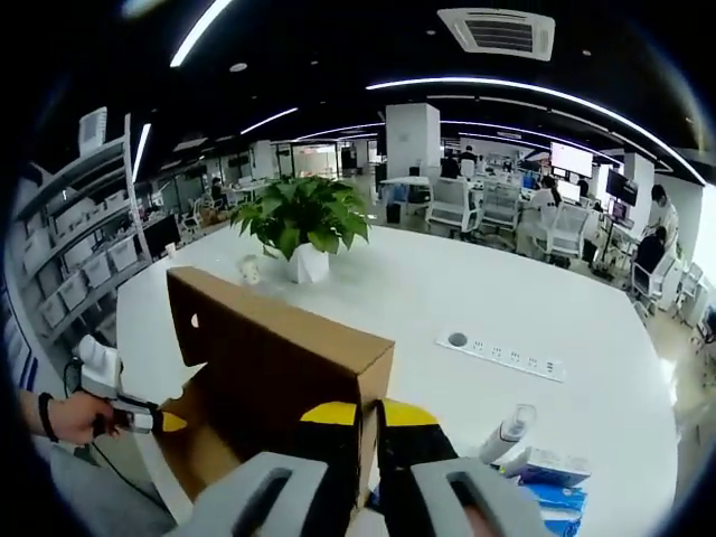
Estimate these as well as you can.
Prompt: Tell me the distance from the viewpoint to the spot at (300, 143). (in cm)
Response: About 529.9 cm.

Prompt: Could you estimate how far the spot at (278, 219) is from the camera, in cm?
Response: About 54.7 cm.

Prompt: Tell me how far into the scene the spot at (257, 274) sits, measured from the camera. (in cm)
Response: About 70.0 cm.

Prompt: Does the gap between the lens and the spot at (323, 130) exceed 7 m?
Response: No.

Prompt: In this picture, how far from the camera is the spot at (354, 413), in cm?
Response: About 8.7 cm.

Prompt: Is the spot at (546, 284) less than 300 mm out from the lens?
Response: No.

